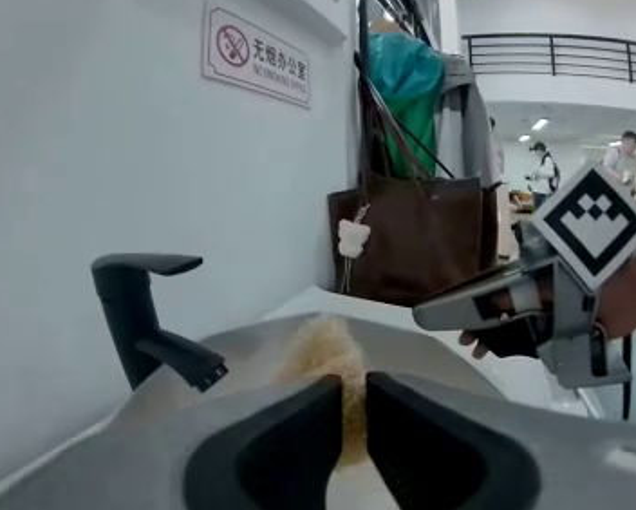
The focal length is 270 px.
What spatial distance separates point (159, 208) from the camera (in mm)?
302

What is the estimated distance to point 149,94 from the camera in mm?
263

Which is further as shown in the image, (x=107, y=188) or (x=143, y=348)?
(x=107, y=188)

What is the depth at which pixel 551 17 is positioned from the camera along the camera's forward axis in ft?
8.86

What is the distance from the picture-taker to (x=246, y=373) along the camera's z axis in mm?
260

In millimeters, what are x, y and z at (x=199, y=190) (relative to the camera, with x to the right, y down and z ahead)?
(-156, -82, 344)

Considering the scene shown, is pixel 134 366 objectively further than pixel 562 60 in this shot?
No

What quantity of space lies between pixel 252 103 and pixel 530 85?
18.048 feet

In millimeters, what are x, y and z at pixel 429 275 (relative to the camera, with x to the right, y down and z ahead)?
(214, 42, 497)

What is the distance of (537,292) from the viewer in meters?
0.16

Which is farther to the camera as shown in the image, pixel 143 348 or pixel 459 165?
pixel 459 165

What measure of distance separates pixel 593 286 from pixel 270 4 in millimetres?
583

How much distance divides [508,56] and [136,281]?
19.409 ft

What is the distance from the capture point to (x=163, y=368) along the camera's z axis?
0.21 m

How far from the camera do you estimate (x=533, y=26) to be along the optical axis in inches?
116.21

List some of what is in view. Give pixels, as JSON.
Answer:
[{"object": "tan scrubber", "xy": [326, 362]}]

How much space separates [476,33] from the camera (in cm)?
354.0

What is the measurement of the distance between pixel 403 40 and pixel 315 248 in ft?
2.10
